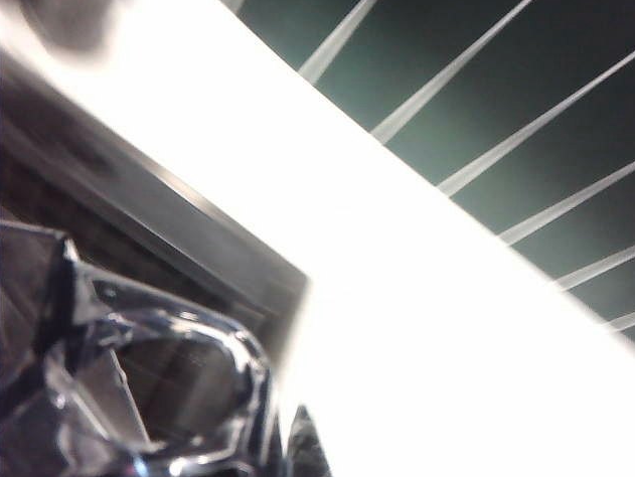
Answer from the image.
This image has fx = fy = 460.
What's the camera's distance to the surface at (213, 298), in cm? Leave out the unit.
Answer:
30.5
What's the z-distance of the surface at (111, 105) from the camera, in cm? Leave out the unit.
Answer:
31.8
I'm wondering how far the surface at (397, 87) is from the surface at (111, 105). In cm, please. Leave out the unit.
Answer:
21.0
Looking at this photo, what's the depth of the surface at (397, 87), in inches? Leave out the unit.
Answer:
14.1
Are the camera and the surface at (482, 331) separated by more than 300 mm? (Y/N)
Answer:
Y
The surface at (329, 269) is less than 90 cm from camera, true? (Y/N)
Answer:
Y
